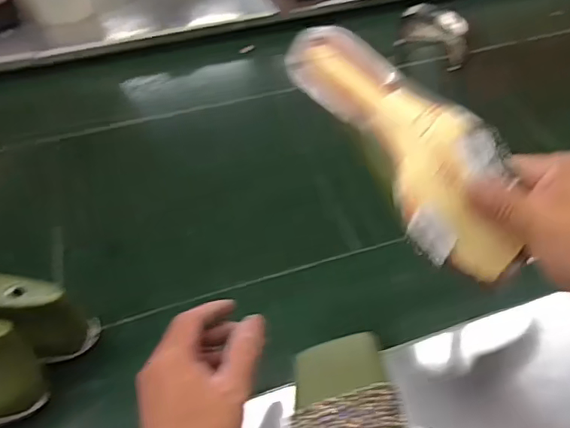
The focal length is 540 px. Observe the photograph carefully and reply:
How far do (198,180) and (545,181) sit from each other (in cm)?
69.0

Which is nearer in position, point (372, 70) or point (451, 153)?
point (451, 153)

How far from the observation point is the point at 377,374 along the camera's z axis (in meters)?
0.376

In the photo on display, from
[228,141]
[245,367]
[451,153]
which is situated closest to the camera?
[451,153]

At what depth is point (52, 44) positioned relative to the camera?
3.350 ft

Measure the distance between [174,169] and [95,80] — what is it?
28.4 cm

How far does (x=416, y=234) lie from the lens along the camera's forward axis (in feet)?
1.157

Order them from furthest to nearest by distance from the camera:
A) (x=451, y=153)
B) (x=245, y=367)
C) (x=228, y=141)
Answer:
(x=228, y=141) > (x=245, y=367) > (x=451, y=153)

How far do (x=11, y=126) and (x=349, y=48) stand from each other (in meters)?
0.926

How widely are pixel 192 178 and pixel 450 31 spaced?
47.6 centimetres

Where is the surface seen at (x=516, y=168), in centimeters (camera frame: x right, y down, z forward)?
(16.2, -3.2, 35.7)

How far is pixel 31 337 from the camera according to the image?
1.674 ft

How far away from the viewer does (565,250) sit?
31.5 centimetres

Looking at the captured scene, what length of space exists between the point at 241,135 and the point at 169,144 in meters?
0.119

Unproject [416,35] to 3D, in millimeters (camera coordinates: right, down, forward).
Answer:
(229, -298, 921)

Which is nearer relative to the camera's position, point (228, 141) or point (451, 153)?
point (451, 153)

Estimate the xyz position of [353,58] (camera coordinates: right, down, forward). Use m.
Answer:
(0.055, -0.116, 0.418)

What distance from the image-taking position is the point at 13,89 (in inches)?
43.63

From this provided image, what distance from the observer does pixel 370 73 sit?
1.345 ft

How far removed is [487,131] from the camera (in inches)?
13.55

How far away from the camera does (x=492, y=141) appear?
34.2 centimetres

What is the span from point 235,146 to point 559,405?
685mm

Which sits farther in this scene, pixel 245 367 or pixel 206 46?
pixel 206 46
